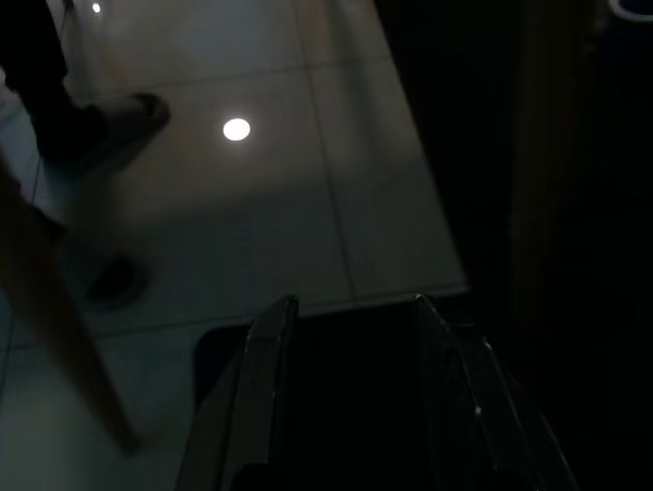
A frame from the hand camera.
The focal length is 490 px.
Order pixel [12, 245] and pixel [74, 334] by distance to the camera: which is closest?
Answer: pixel [12, 245]
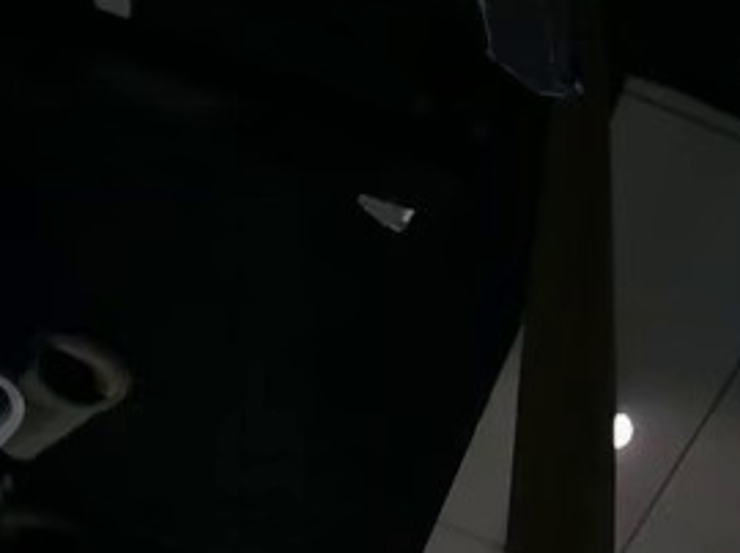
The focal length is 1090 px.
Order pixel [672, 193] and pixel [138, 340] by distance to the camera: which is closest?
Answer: pixel [672, 193]
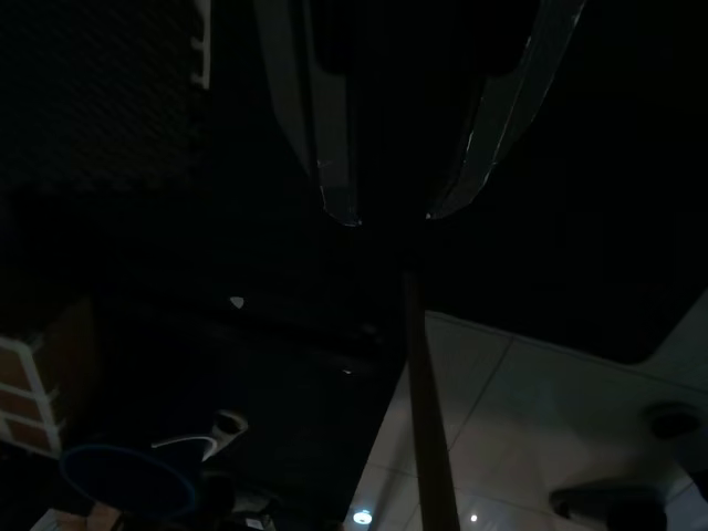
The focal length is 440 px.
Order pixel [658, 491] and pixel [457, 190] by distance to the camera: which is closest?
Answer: pixel [457, 190]
